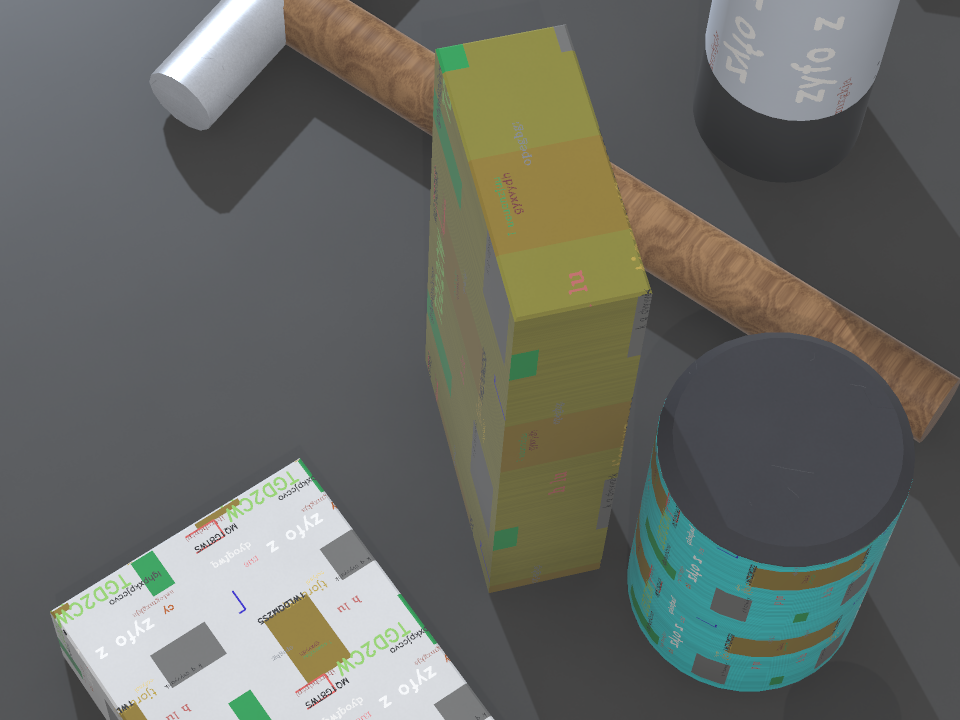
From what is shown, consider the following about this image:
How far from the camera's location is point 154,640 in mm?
782

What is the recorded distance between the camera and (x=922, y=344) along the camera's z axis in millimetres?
881

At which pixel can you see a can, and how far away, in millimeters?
(766, 509), 730 millimeters

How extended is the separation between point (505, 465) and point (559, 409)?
0.03 metres

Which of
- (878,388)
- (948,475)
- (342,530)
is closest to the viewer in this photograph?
(878,388)

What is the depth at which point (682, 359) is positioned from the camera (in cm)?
87.6

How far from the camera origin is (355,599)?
2.594 ft

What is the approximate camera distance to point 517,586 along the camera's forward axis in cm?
83.5

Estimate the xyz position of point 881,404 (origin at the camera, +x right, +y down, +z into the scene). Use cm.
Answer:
(11.5, 1.3, 74.7)

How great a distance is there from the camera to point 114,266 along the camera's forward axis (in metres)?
0.89

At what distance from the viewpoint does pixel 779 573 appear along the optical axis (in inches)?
28.82

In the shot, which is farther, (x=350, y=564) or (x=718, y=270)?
(x=718, y=270)

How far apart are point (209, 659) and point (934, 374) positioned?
0.25m

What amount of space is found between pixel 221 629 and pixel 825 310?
0.23 meters

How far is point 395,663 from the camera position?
78.2 centimetres

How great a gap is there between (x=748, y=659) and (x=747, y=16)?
0.678ft

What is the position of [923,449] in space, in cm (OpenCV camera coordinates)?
(14.7, 3.0, 86.3)
